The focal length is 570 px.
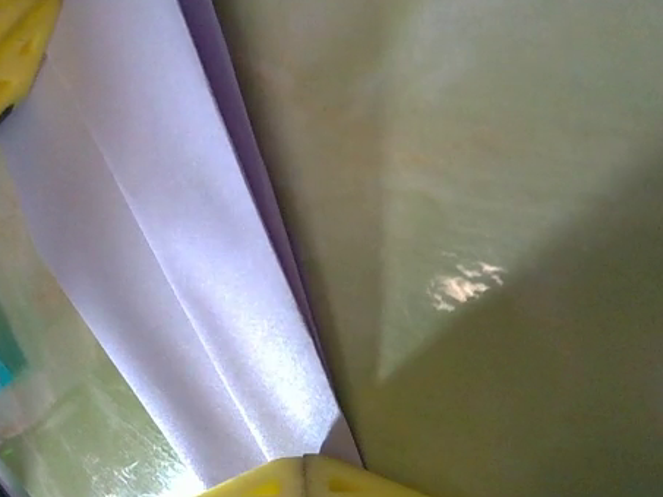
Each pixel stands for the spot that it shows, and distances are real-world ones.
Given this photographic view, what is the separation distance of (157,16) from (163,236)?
37mm

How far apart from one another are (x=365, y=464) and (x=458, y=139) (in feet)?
0.167

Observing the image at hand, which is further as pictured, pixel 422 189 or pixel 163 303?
pixel 163 303

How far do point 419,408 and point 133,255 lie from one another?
66 millimetres

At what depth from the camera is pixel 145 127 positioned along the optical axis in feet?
0.304

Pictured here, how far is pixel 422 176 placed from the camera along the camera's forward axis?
0.207ft

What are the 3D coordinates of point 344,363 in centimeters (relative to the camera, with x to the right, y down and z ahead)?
(0.2, 1.6, 8.1)

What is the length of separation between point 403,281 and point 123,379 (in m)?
0.094

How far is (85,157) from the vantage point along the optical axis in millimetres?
113

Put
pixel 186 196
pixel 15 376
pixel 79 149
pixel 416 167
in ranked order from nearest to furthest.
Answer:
pixel 416 167 → pixel 186 196 → pixel 79 149 → pixel 15 376

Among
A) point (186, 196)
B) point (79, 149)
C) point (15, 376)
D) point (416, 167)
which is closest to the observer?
point (416, 167)

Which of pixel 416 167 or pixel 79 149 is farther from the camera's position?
pixel 79 149

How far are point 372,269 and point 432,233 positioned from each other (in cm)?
1.1

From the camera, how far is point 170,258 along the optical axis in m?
0.101

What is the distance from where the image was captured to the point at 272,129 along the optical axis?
0.076 metres

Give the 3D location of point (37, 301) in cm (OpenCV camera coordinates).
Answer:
(-8.6, 1.6, 16.1)

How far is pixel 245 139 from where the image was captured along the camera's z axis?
0.078 m

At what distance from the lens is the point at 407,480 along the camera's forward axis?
0.261ft

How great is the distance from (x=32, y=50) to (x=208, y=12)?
0.159 feet

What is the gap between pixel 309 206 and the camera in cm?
7.6

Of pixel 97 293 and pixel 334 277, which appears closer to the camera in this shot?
pixel 334 277

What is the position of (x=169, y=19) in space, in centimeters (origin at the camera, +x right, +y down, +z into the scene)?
(-2.3, -3.2, 7.9)

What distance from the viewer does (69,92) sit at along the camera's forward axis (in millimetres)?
108
